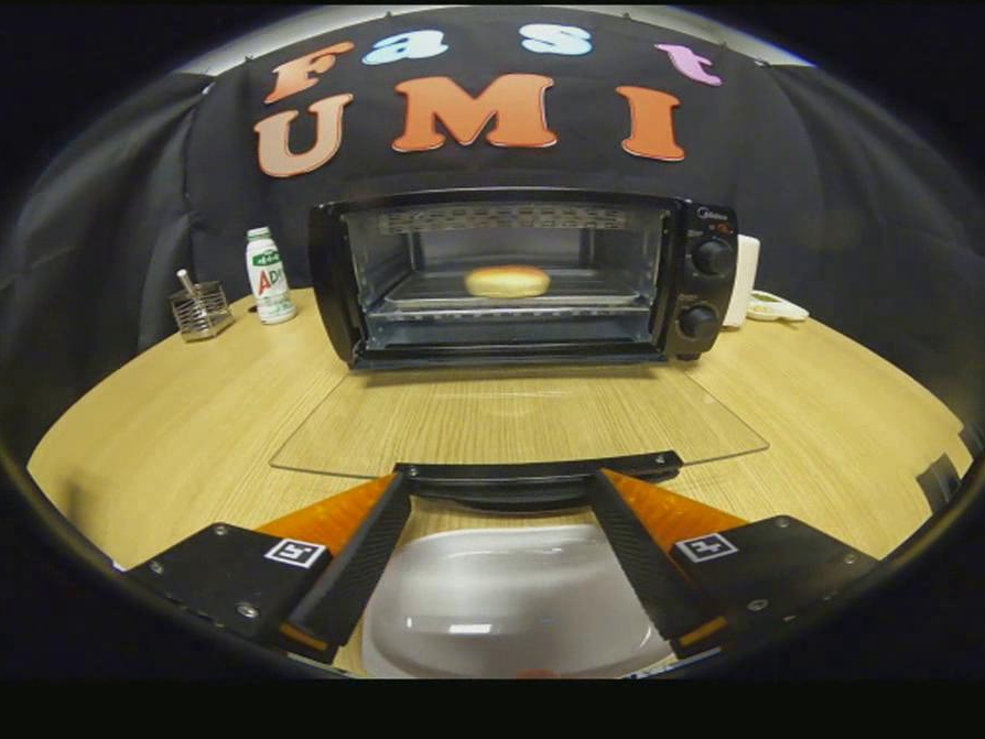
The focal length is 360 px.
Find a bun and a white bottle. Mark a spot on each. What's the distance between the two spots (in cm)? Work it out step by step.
Bun: at (502, 280), depth ~ 30.7 cm
White bottle: at (262, 256), depth ~ 47.1 cm
Difference in the image plane ~ 40.4 cm
Depth difference = 47.1 - 30.7 = 16.4 cm
Straight-line distance = sqrt(difference in the image plane**2 + depth difference**2) = sqrt(40.4**2 + 16.4**2) = 43.6 cm
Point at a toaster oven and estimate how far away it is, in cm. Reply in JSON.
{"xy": [629, 250], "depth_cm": 33.7}
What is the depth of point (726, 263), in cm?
25.0
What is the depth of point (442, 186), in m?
0.789
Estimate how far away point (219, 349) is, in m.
0.429
